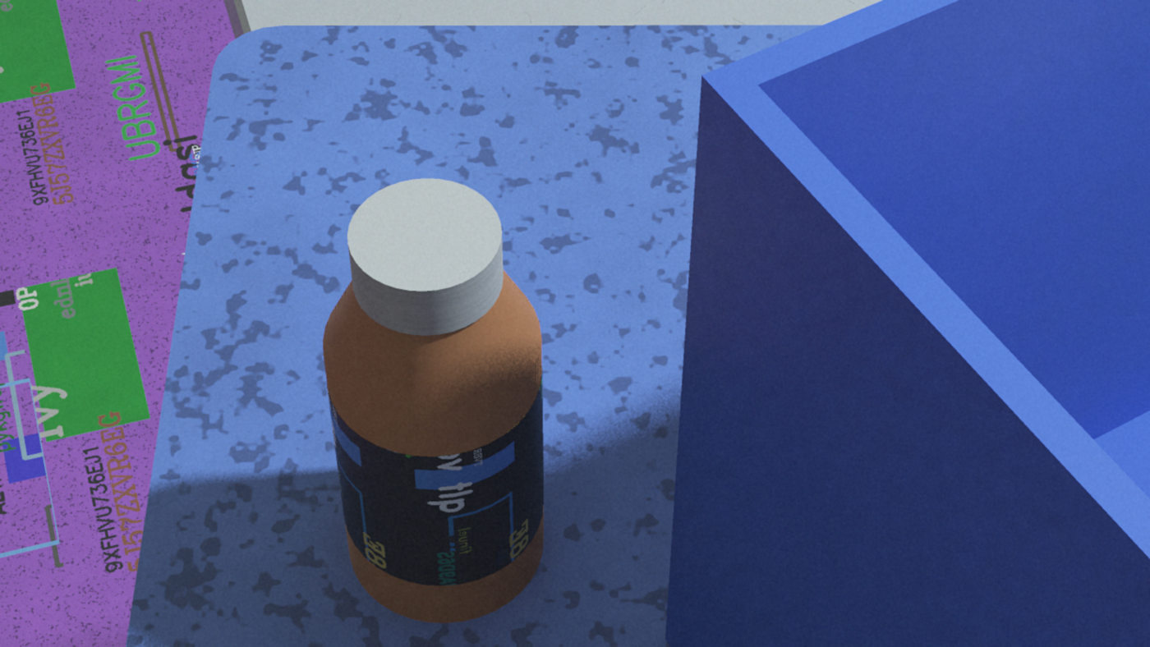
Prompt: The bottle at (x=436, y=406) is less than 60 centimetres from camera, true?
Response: yep

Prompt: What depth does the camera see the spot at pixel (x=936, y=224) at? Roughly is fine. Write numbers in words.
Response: forty-one centimetres

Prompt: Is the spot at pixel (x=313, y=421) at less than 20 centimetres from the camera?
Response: nope

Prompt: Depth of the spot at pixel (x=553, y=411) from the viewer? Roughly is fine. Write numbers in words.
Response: fifty-three centimetres

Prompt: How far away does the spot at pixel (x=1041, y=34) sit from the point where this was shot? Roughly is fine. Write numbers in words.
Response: thirty-nine centimetres

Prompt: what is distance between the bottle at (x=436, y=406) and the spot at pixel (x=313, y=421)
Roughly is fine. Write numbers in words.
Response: ten centimetres

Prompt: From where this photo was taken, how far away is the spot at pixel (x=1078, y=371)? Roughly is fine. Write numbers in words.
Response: forty-nine centimetres

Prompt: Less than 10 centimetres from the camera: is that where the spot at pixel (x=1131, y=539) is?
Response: nope

